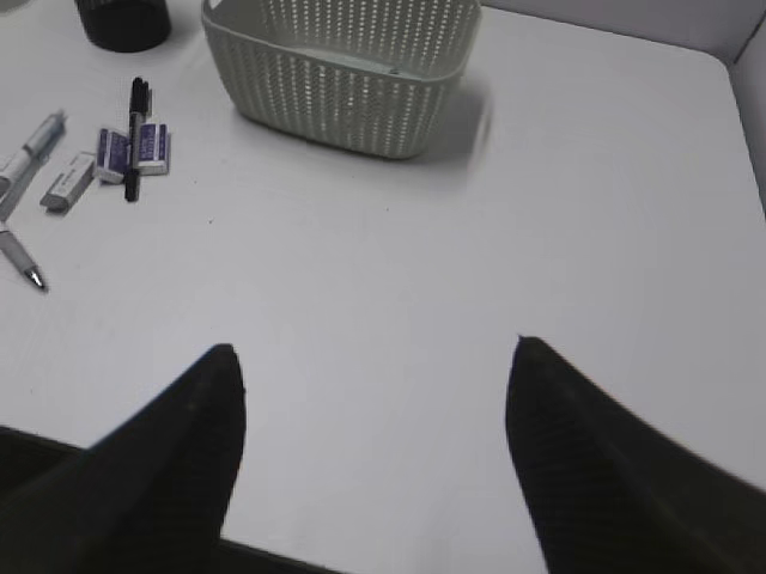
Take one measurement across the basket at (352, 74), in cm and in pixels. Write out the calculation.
True size ≈ 18.6 cm
Opposite edges: (222, 79), (459, 79)
Apparent size = 459 - 222 = 237 px
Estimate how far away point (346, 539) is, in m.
0.31
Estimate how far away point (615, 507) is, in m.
0.07
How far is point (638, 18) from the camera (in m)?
0.64
